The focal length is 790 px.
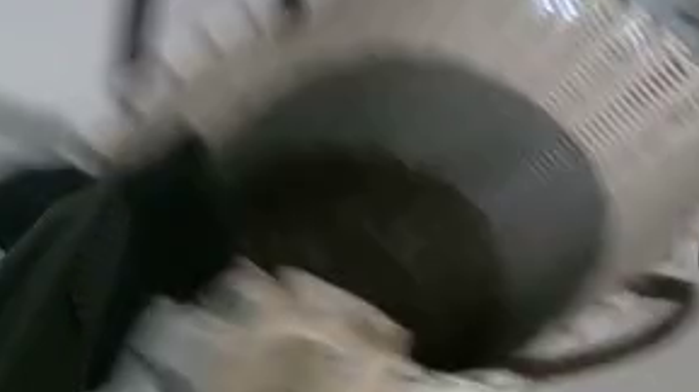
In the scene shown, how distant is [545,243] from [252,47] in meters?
0.405

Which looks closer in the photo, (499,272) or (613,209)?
(613,209)

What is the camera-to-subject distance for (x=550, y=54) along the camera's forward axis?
0.699m

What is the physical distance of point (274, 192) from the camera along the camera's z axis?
822 millimetres

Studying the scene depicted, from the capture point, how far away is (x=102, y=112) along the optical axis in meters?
0.957

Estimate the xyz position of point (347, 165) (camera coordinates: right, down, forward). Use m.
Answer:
(-0.003, -0.032, 0.840)

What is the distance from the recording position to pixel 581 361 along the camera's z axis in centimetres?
43.3

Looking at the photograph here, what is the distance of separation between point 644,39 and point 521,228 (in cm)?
24.5

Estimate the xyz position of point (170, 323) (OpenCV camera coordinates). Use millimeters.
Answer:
(-98, 69, 424)

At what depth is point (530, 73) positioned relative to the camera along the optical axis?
722 millimetres

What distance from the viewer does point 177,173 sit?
0.407m

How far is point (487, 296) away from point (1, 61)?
63.6 centimetres

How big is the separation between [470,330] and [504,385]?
402 mm

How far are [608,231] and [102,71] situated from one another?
643mm

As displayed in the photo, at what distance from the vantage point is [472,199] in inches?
33.96

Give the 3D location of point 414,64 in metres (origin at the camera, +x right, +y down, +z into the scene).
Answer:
(0.060, -0.120, 0.718)

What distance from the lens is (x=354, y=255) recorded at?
89.4 centimetres

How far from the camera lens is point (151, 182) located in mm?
392

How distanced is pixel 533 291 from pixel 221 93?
39.4cm
